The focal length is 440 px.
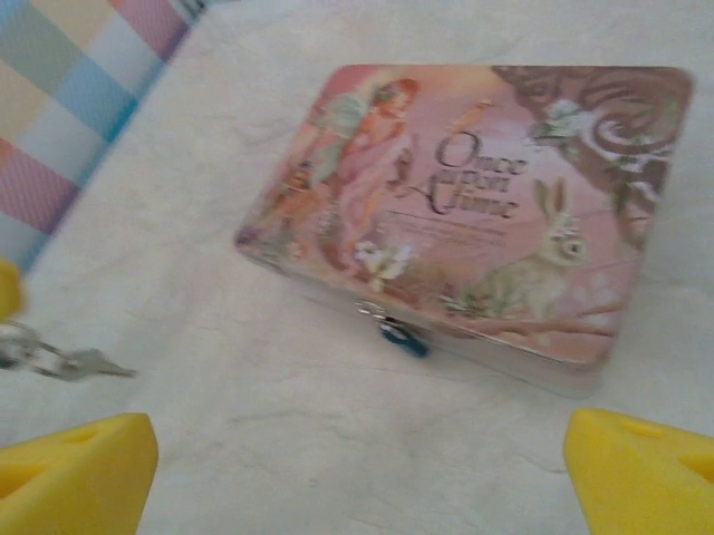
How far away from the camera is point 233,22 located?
0.653m

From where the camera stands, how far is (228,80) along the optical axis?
58.6cm

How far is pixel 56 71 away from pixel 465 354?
2.272ft

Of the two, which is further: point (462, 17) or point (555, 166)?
point (462, 17)

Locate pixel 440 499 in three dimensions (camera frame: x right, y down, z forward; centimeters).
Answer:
(5.5, 14.3, 27.0)

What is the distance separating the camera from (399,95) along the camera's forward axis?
0.312 m

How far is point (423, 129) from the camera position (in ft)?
0.954

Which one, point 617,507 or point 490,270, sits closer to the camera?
point 617,507

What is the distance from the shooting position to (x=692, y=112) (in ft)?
1.009

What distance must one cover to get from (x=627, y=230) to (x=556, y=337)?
63mm

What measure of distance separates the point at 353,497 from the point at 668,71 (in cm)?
31.6

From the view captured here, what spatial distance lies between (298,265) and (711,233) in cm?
26.0

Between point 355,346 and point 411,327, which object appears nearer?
point 411,327

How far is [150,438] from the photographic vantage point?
0.094m

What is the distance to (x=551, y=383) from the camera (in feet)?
0.870

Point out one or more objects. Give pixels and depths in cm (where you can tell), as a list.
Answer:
- padlock (405, 338): 28.1 cm
- key (68, 362)
- pink illustrated tin (480, 212): 24.8 cm

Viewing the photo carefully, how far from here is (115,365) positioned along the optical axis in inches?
17.14

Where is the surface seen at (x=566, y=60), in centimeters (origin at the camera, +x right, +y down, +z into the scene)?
(18.4, -17.9, 37.2)
